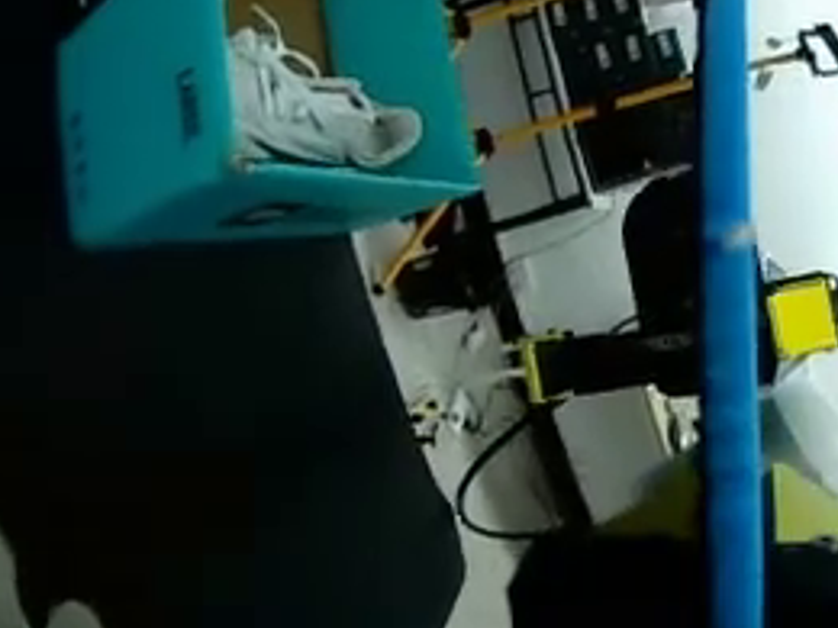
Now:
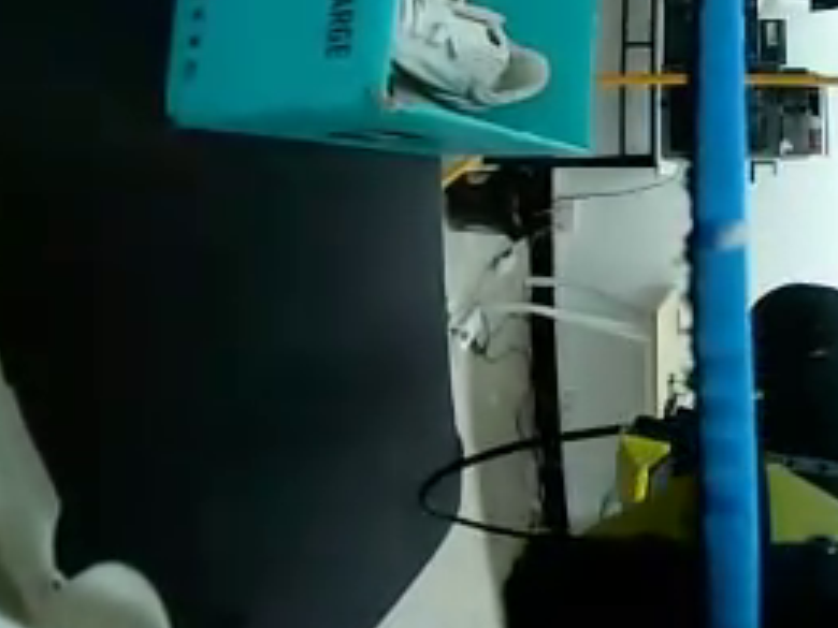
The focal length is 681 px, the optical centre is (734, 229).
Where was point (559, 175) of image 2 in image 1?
[502, 240]
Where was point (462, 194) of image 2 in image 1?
[413, 282]
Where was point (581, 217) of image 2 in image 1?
[535, 273]
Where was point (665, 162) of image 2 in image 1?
[598, 197]
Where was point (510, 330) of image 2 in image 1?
[500, 403]
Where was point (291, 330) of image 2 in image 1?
[239, 418]
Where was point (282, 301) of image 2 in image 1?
[222, 392]
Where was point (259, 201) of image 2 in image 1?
[178, 304]
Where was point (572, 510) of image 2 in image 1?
hidden
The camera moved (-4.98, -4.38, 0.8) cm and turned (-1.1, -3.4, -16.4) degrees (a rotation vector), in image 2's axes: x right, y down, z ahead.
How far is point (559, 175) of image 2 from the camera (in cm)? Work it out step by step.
Match in image 1: (502, 240)
Lens distortion: too large to triangulate
Depth by eye ≈ 320.2 cm
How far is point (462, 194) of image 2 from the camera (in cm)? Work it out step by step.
Match in image 1: (413, 282)
Lens distortion: too large to triangulate
Depth by eye ≈ 232.0 cm
